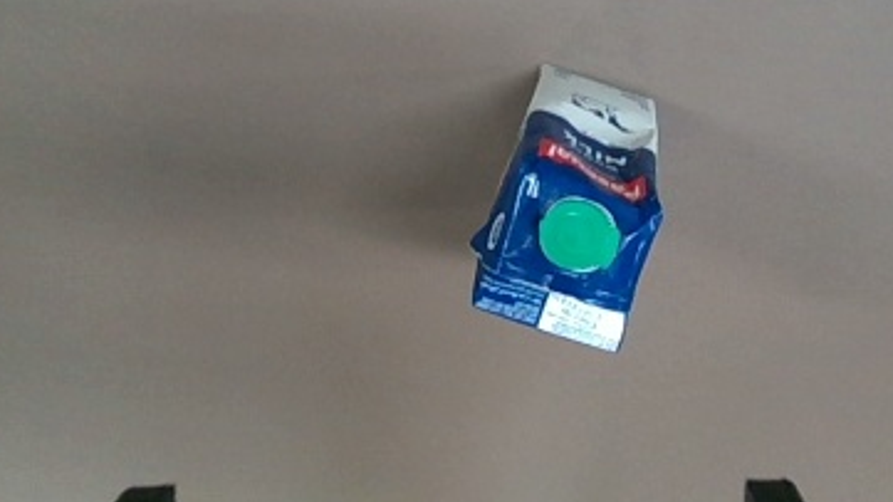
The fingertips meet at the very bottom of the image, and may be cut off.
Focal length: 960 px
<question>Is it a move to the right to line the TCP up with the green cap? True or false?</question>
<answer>True</answer>
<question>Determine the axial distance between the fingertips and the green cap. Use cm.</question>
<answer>25.4cm</answer>
